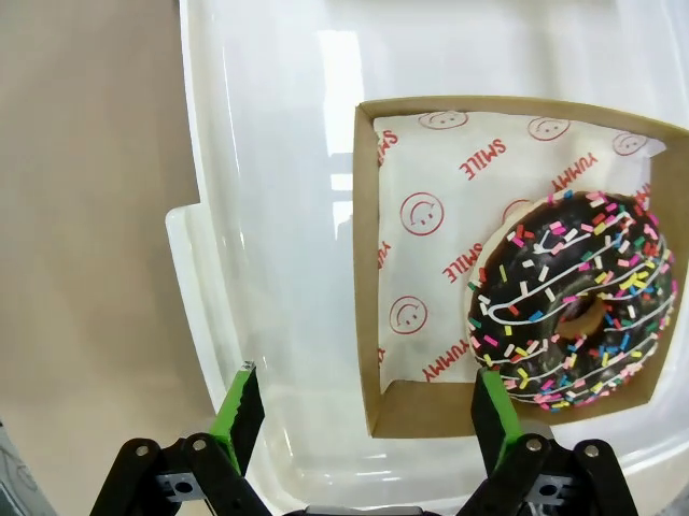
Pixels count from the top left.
Estimate the true distance between the spot at pixel <237, 45> and the sprinkled donut located at <571, 301>. Reply in plain English.
=> Approximately 16.7 cm.
Which one is closer to the lens, the spot at pixel <88, 144> or the sprinkled donut located at <571, 301>, in this image? Reply in plain English.
=> The sprinkled donut located at <571, 301> is the nearer one.
The spot at pixel <261, 175> closer than the spot at pixel <253, 500>? Return a boolean.
=> false
how far apart the spot at pixel <261, 175> and the spot at pixel <563, 53>
Reply in plain English.
=> I get 14.3 cm.
I want to know how far the spot at pixel <563, 53> is from the camera. Reply in plain English.
=> Around 13.3 cm.
